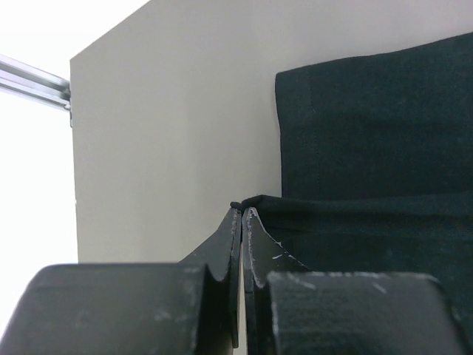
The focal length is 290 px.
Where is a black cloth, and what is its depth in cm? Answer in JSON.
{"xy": [375, 126], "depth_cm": 16.6}
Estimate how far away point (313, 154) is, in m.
0.183
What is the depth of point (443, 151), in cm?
15.0
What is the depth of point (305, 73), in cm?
18.9
